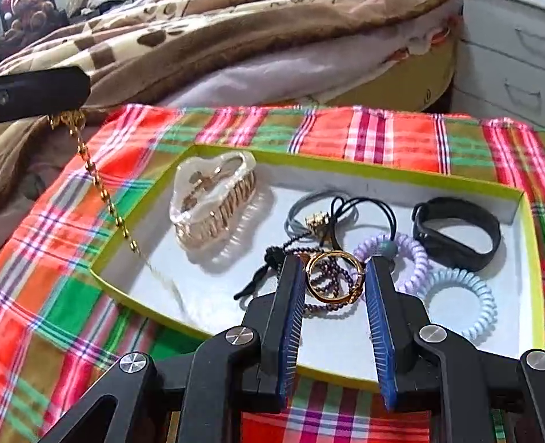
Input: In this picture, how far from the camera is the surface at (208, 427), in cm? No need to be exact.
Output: 6
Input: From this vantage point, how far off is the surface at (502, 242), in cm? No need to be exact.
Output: 21
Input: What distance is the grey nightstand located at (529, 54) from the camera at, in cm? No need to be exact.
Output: 56
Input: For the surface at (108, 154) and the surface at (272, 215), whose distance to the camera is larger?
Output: surface at (108, 154)
